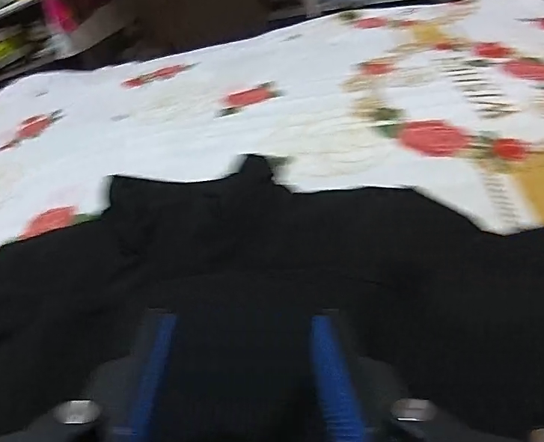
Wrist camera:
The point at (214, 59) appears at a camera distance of 102.3cm.
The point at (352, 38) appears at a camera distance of 95.1cm.
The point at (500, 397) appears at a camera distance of 22.0cm.
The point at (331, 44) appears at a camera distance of 94.6cm.
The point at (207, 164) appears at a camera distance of 61.1cm.
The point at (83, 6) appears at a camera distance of 134.7cm.
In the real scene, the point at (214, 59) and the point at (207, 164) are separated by 51.2cm, point to point.
